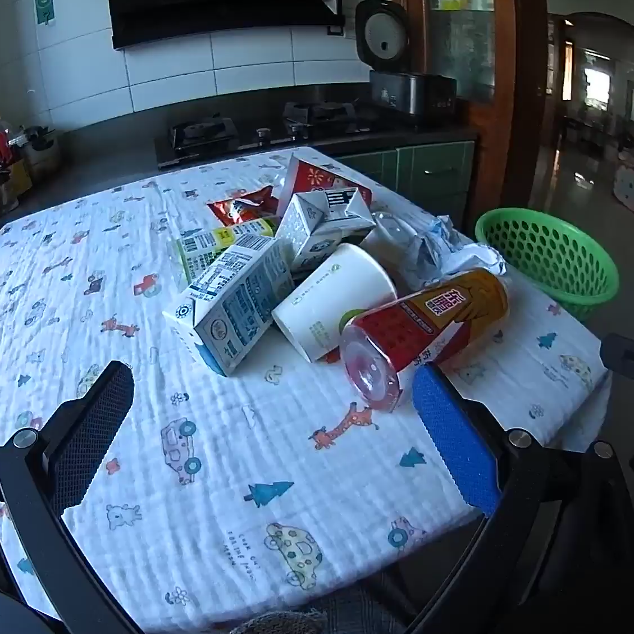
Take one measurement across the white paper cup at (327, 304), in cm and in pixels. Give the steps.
Actual size ≈ 8.9 cm
Endpoints: (287, 338), (378, 263)
Apparent size = sqrt((378 - 287)^2 + (338 - 263)^2) = 118 px
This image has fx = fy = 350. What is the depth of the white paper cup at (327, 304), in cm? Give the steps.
Distance from the camera = focal length * actual size / apparent size = 350 * 8.9 / 118 = 26.4 cm
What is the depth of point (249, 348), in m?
0.286
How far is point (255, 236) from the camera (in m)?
0.298
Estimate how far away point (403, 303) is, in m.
0.232
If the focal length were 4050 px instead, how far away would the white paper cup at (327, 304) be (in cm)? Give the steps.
Distance from the camera = focal length * actual size / apparent size = 4050 * 8.9 / 118 = 305.5 cm
